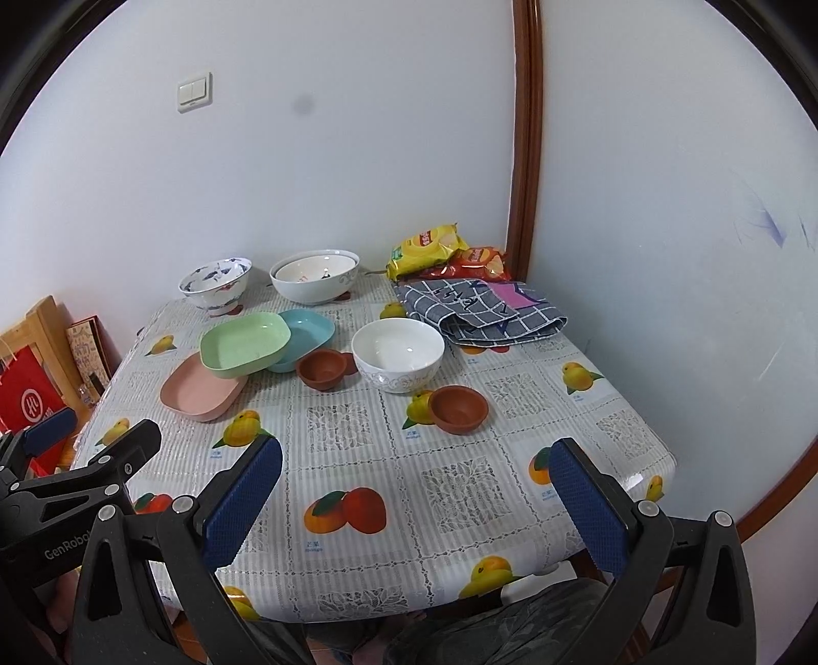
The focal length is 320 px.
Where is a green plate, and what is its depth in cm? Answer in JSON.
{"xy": [245, 345], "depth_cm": 44.2}
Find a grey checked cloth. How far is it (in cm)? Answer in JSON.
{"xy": [464, 301], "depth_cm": 56.6}
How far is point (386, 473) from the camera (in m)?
0.317
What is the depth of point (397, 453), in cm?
33.9
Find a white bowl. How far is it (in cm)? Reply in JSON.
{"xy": [399, 354], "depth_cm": 45.3}
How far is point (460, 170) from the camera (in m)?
0.689
